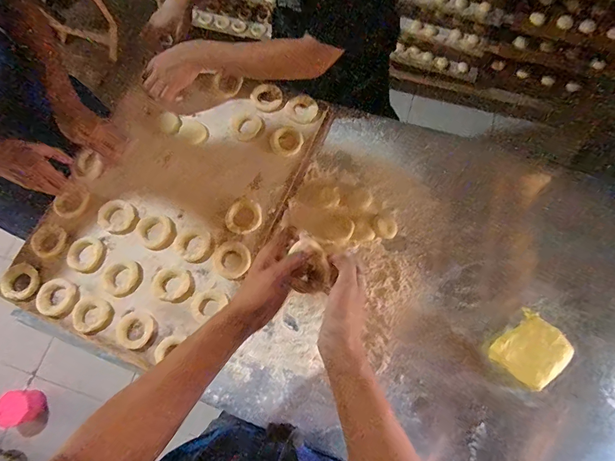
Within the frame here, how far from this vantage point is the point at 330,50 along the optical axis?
2.421ft

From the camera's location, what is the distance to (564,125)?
148.2 cm

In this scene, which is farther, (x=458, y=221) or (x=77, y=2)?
(x=77, y=2)

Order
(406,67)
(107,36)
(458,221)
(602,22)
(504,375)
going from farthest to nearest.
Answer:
1. (107,36)
2. (406,67)
3. (602,22)
4. (458,221)
5. (504,375)

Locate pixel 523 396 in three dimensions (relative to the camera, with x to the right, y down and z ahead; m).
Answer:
(0.345, 0.267, 0.602)

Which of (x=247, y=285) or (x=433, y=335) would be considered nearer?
(x=247, y=285)

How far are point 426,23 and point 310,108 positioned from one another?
0.993 meters

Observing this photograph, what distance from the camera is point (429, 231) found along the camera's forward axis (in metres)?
0.711

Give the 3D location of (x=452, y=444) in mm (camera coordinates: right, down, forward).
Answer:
(228, 337, 588)

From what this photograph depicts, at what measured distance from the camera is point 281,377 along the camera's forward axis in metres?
0.631

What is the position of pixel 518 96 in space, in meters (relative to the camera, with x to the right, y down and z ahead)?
(0.868, -0.553, 1.554)

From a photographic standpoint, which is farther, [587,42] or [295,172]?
[587,42]

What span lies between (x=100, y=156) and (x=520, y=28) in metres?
1.490

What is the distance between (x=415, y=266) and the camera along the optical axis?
0.691 meters

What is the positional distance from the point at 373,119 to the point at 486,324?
1.523 ft

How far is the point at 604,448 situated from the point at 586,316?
0.205 m

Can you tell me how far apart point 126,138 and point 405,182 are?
0.564 meters

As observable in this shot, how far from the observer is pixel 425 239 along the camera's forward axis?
706mm

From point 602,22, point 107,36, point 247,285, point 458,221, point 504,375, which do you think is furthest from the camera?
point 107,36

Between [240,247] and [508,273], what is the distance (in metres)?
0.494

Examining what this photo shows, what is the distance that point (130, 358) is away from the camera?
2.061ft

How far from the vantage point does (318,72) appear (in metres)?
0.748

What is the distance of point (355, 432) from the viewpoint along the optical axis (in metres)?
0.434
